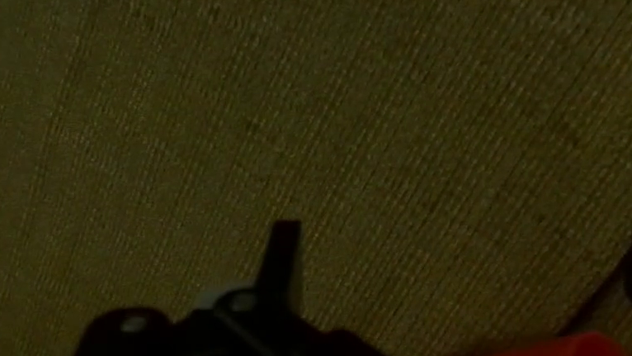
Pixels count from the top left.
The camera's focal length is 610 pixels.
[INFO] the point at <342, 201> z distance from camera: 28.8 cm
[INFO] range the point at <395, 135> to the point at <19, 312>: 28.7 cm
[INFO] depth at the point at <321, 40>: 28.0 cm
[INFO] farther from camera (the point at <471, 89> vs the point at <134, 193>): the point at <134, 193>
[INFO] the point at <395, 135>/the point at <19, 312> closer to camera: the point at <395, 135>
